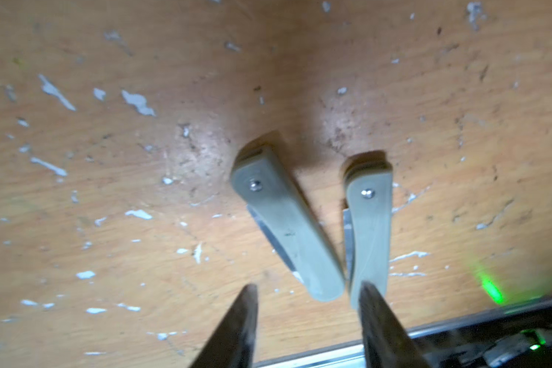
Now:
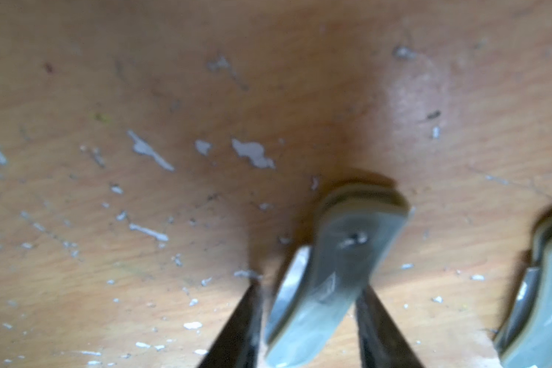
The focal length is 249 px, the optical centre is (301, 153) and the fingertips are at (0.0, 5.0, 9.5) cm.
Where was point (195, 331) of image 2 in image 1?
[88, 281]
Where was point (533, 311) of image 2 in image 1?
[355, 245]
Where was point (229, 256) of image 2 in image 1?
[121, 194]
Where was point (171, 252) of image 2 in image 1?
[68, 188]
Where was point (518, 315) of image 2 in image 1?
[350, 253]
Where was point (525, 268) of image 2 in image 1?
[343, 211]
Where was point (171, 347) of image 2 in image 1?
[62, 304]
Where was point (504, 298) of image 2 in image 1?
[342, 243]
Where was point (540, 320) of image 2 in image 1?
[360, 253]
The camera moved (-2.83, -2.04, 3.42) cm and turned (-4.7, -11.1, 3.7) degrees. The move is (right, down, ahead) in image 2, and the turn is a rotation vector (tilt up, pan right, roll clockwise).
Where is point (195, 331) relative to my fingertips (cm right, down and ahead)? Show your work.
In image 1: (88, 281)
Lens distortion: small
With the camera's turn undone = (88, 281) rotated by (4.7, 11.1, -3.7) degrees = (172, 252)
Disparity in y = 252 - 331 = -79 px
Pixels from centre = 252 - 153 = 99 px
Depth = (focal length · move down - pixels from centre · move ahead) / disparity = (249 · (-2.04) - 99 · 3.42) / (-79) = (-507.96 - 338.58) / (-79) = -846.54 / (-79) = 10.7 cm
Right of the camera ≈ -4.6 cm
Down from the camera ≈ 7.2 cm
From the fingertips = (right, down, depth) - fingertips = (-4.6, 7.2, 10.7) - (0.0, 5.0, 9.5) = (-4.6, 2.2, 1.2) cm
If I closed now, would that point be between the fingertips? no
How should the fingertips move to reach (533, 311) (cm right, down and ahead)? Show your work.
In image 1: (355, 245)
Lens distortion: small
With the camera's turn undone = (355, 245) rotated by (4.7, 11.1, -3.7) degrees = (412, 222)
Disparity in x = 412 - 533 = -121 px
Pixels from centre = 412 - 301 = 111 px
Depth = (focal length · move right - pixels from centre · move ahead) / disparity = (249 · (-2.83) - 111 · 3.42) / (-121) = (-704.67 - 379.62) / (-121) = -1084.29 / (-121) = 9.0 cm
Right of the camera ≈ 8.5 cm
Down from the camera ≈ 5.3 cm
From the fingertips = (right, down, depth) - fingertips = (8.5, 5.3, 9.0) - (0.0, 5.0, 9.5) = (8.5, 0.3, -0.5) cm
If I closed now, would that point be between the fingertips? no
